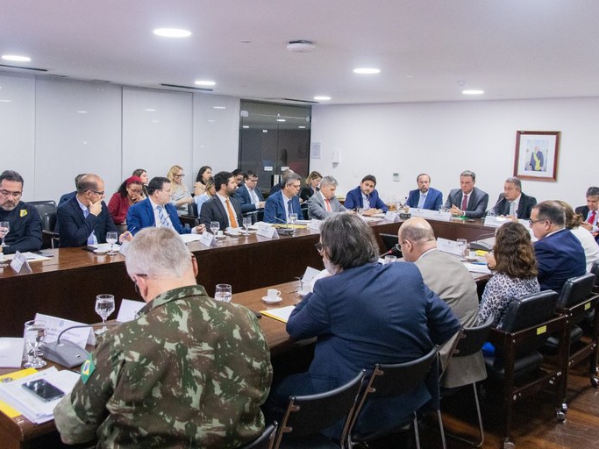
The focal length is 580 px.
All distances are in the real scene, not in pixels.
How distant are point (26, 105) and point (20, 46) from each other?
8.39 feet

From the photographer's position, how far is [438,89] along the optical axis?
7.67 m

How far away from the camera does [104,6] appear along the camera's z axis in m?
3.65

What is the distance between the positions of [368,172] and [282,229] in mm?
5508

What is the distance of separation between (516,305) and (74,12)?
3.30 meters

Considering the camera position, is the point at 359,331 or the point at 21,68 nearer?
the point at 359,331

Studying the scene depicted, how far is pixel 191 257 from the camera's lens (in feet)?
5.99

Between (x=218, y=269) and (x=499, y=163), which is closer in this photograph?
(x=218, y=269)

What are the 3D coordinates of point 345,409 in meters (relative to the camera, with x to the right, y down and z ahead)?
(0.17, 0.66, 2.07)

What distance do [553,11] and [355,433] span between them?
2.61 m

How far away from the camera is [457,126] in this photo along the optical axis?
9635 mm

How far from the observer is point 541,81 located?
260 inches

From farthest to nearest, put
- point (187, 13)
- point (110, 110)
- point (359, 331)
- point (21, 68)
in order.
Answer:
point (110, 110), point (21, 68), point (187, 13), point (359, 331)

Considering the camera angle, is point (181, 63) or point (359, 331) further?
point (181, 63)

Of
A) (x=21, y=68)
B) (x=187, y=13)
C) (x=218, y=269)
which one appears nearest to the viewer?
(x=187, y=13)

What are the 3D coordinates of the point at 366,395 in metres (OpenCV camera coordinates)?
(0.26, 0.66, 2.23)

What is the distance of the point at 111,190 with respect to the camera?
347 inches

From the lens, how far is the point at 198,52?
533 centimetres

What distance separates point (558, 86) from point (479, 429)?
5047mm

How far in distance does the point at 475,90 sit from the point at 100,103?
17.4 ft

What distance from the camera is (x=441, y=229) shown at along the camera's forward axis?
22.8ft

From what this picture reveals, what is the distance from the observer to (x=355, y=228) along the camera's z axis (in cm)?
240

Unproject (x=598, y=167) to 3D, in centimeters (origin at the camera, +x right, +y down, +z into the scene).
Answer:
(428, -82, 828)
